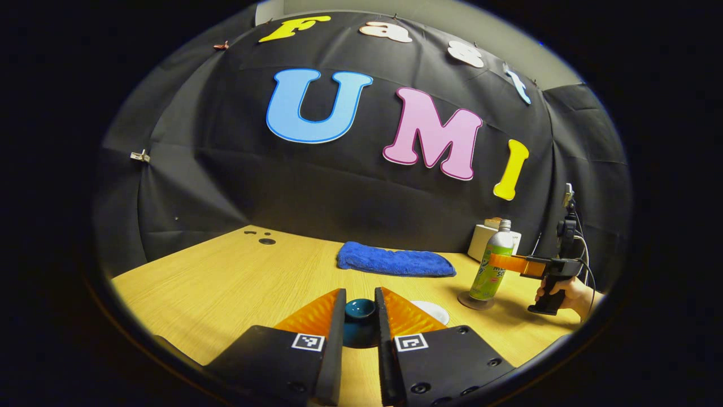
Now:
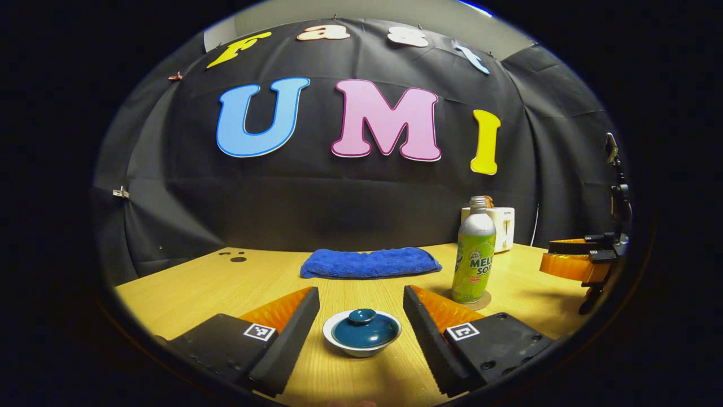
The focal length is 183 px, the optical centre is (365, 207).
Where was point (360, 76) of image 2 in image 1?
[419, 85]
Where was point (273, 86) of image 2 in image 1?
[335, 76]
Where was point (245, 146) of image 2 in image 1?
[297, 130]
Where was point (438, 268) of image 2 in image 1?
[454, 273]
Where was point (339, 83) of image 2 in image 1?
[400, 90]
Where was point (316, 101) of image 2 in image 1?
[375, 102]
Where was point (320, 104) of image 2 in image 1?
[378, 106]
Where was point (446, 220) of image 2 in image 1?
[460, 233]
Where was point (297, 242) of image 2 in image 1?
[324, 231]
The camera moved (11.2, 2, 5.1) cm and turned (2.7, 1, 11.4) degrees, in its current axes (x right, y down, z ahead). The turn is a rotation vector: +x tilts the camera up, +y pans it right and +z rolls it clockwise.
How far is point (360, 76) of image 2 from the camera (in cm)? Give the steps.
Match in image 1: (419, 85)
Lens distortion: too large to triangulate
Depth by eye ≈ 50.6 cm
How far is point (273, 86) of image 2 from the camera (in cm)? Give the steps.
Match in image 1: (335, 76)
Lens distortion: too large to triangulate
Depth by eye ≈ 44.5 cm
